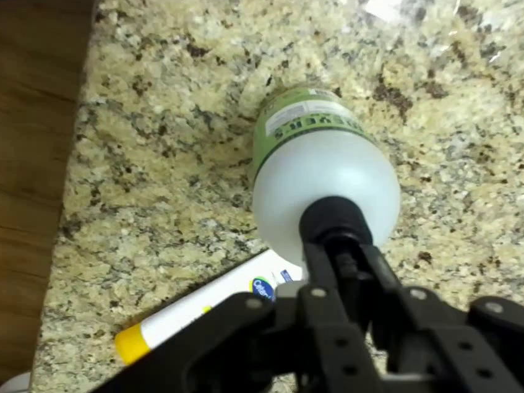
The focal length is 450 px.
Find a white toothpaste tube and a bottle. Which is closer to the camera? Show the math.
White toothpaste tube: at (265, 271), depth ≈ 35.9 cm
Bottle: at (317, 158), depth ≈ 18.9 cm
Depths: 18.9 < 35.9
Answer: bottle
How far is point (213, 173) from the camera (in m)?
0.323
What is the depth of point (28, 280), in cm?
135.2
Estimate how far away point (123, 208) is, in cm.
33.6
